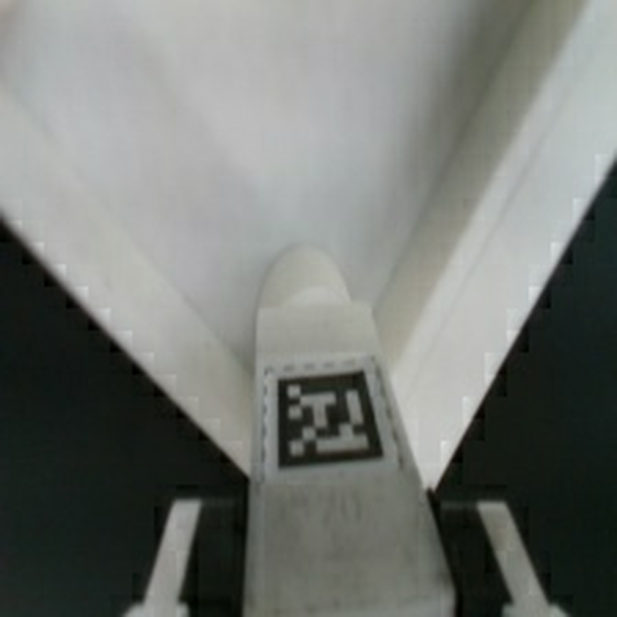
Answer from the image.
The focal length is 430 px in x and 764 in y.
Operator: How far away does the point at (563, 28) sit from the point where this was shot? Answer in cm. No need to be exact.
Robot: Somewhere near 12 cm.
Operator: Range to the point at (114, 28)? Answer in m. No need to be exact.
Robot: I'd estimate 0.13 m.
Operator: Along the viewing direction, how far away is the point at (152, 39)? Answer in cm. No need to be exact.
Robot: Somewhere near 13 cm.
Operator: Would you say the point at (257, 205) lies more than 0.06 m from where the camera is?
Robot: Yes
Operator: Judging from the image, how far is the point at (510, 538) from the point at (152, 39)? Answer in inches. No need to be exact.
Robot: approx 5 in
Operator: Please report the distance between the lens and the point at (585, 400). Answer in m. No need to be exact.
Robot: 0.18 m, roughly.
